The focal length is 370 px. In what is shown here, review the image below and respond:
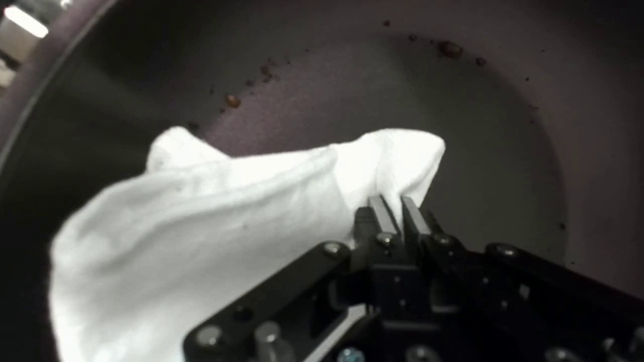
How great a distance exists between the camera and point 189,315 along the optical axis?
16.0cm

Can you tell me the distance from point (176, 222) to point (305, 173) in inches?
2.25

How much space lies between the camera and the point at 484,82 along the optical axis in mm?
181

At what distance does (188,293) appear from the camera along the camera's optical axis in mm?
161

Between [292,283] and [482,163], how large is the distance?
13.4 centimetres

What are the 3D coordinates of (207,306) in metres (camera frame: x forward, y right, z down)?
(0.162, -0.050, 0.055)

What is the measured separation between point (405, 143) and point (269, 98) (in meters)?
0.063

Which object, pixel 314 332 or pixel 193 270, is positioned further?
pixel 193 270

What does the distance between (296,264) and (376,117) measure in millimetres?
89

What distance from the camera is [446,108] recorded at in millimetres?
182

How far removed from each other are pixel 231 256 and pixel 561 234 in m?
0.189

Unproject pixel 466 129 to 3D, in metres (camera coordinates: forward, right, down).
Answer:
(0.187, 0.074, -0.026)

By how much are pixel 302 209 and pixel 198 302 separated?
0.061m

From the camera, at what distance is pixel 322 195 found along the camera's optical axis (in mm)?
165

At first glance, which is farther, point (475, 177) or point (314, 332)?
point (475, 177)

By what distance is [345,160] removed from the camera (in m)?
0.167

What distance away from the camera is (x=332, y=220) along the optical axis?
0.168m

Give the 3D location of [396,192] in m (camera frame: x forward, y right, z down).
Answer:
(0.163, 0.033, 0.005)

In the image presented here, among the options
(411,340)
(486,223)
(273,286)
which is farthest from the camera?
(486,223)

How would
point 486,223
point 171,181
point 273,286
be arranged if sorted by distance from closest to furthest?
1. point 273,286
2. point 171,181
3. point 486,223

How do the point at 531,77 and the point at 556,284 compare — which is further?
the point at 531,77

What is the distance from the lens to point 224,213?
0.155m

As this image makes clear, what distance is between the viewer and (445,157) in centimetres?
18.7
